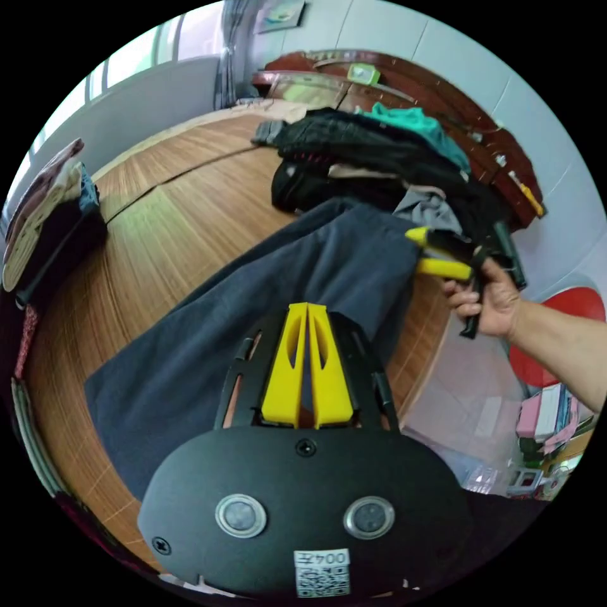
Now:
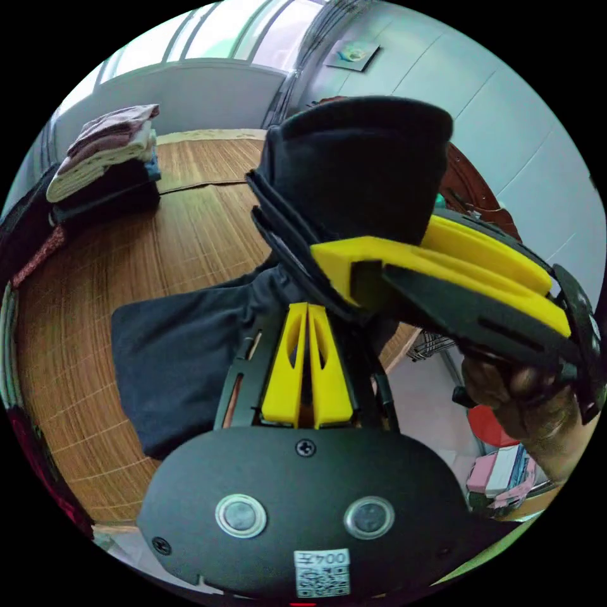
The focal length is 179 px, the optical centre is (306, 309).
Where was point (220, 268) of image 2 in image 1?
[180, 283]
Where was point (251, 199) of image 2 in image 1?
[208, 181]
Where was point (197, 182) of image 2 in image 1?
[144, 189]
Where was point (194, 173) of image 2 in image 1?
[141, 182]
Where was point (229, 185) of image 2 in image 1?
[180, 177]
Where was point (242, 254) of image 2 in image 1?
[205, 254]
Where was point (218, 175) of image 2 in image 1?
[167, 172]
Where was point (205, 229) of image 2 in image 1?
[156, 239]
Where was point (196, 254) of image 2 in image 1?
[151, 276]
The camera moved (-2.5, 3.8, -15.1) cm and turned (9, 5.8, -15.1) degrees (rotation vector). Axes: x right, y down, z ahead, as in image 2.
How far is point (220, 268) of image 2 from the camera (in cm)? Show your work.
Match in image 1: (180, 283)
Lens distortion: too large to triangulate
Estimated depth ≈ 41.8 cm
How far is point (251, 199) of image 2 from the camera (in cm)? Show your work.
Match in image 1: (208, 181)
Lens distortion: too large to triangulate
Estimated depth ≈ 58.1 cm
